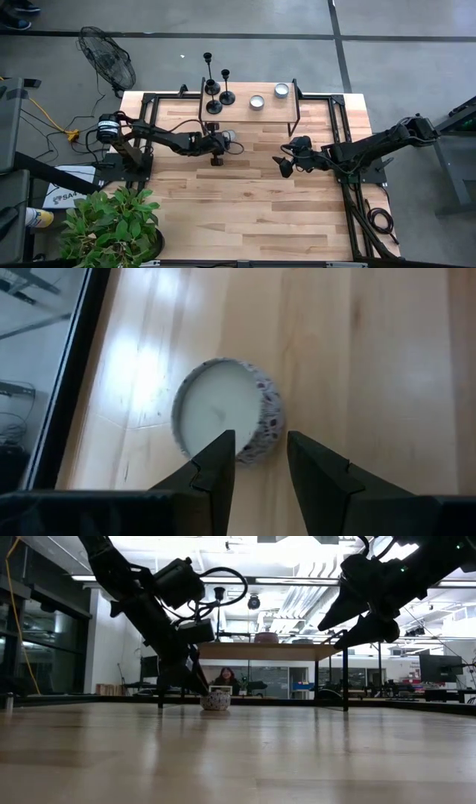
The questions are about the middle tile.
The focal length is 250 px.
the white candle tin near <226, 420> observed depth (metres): 0.13
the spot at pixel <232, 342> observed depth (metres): 0.18
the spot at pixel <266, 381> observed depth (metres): 0.13
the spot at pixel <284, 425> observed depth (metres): 0.14
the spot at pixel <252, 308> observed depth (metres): 0.18
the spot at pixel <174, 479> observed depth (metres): 0.07
